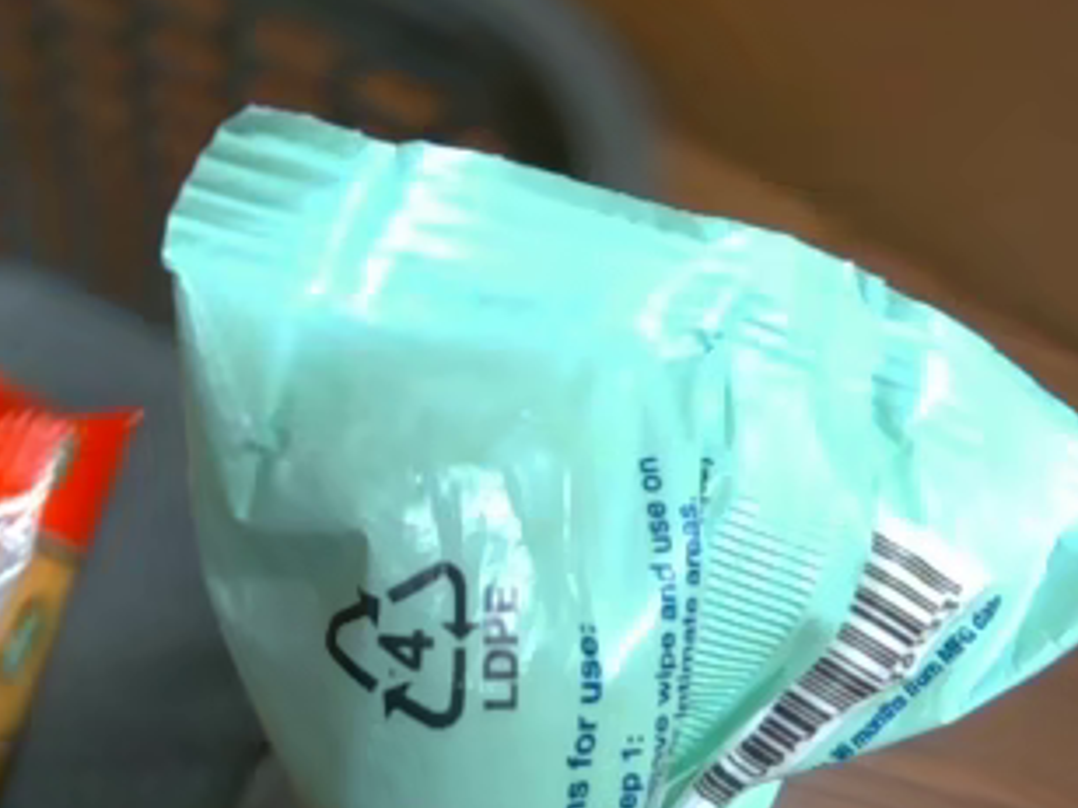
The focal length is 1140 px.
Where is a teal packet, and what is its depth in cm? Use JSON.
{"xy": [663, 522], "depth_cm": 7.4}
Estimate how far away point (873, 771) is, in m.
0.536
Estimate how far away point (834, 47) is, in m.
0.573
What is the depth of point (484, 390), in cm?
7.4
